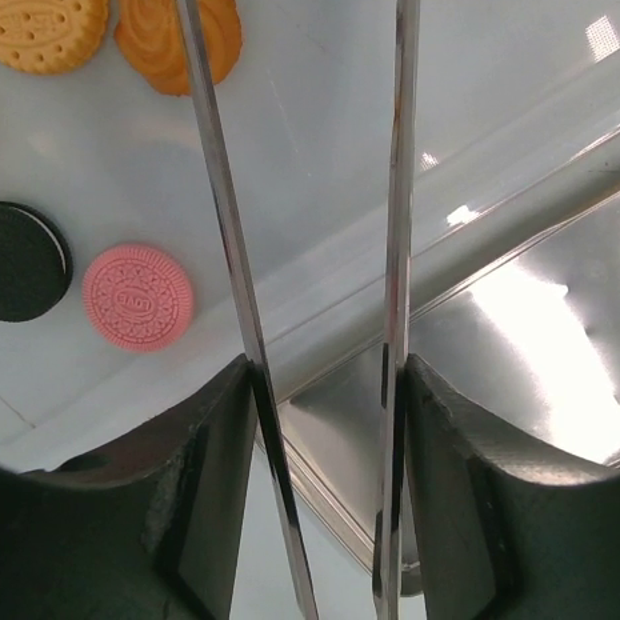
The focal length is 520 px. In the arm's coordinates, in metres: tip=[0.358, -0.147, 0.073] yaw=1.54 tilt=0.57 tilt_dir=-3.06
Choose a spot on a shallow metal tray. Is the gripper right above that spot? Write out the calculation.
Shallow metal tray: at (606, 336)
Spot straight below the gripper: (340, 300)
Error right in the image ≈ 0.106 m
Error up in the image ≈ -0.014 m
Image right, in the arm's axes = (cos(yaw), sin(yaw)) = (cos(1.54), sin(1.54)) = (0.031, 1.000)
Image up, in the arm's axes = (-sin(yaw), cos(yaw)) = (-1.000, 0.031)
Move = error right · image right + error up · image up = 0.106 · (0.031, 1.000) + (-0.014) · (-1.000, 0.031) = (0.017, 0.106) m
Goal = tip + move = (0.358, -0.147) + (0.017, 0.106) = (0.375, -0.041) m
Length of the move = √(0.017² + 0.106²) = 0.107 m
Lined up (within 0.02 m)? 0.107 ≥ 0.02, so no
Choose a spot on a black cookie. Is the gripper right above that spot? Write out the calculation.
Black cookie: at (4, 254)
Spot straight below the gripper: (340, 300)
Error right in the image ≈ -0.125 m
Error up in the image ≈ 0.022 m
Image right, in the arm's axes = (cos(yaw), sin(yaw)) = (cos(1.54), sin(1.54)) = (0.031, 1.000)
Image up, in the arm's axes = (-sin(yaw), cos(yaw)) = (-1.000, 0.031)
Move = error right · image right + error up · image up = -0.125 · (0.031, 1.000) + 0.022 · (-1.000, 0.031) = (-0.026, -0.124) m
Goal = tip + move = (0.358, -0.147) + (-0.026, -0.124) = (0.332, -0.271) m
Length of the move = √((-0.026)² + (-0.124)²) = 0.127 m
Lined up (within 0.02 m)? 0.127 ≥ 0.02, so no
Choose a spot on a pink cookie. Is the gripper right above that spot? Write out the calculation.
Pink cookie: at (138, 292)
Spot straight below the gripper: (340, 300)
Error right in the image ≈ -0.078 m
Error up in the image ≈ 0.006 m
Image right, in the arm's axes = (cos(yaw), sin(yaw)) = (cos(1.54), sin(1.54)) = (0.031, 1.000)
Image up, in the arm's axes = (-sin(yaw), cos(yaw)) = (-1.000, 0.031)
Move = error right · image right + error up · image up = -0.078 · (0.031, 1.000) + 0.006 · (-1.000, 0.031) = (-0.008, -0.078) m
Goal = tip + move = (0.358, -0.147) + (-0.008, -0.078) = (0.350, -0.225) m
Length of the move = √((-0.008)² + (-0.078)²) = 0.078 m
Lined up (within 0.02 m)? 0.078 ≥ 0.02, so no
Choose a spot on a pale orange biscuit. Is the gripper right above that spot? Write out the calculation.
Pale orange biscuit: at (38, 26)
Spot straight below the gripper: (340, 300)
Error right in the image ≈ -0.097 m
Error up in the image ≈ 0.098 m
Image right, in the arm's axes = (cos(yaw), sin(yaw)) = (cos(1.54), sin(1.54)) = (0.031, 1.000)
Image up, in the arm's axes = (-sin(yaw), cos(yaw)) = (-1.000, 0.031)
Move = error right · image right + error up · image up = -0.097 · (0.031, 1.000) + 0.098 · (-1.000, 0.031) = (-0.101, -0.094) m
Goal = tip + move = (0.358, -0.147) + (-0.101, -0.094) = (0.257, -0.241) m
Length of the move = √((-0.101)² + (-0.094)²) = 0.138 m
Lined up (within 0.02 m)? 0.138 ≥ 0.02, so no
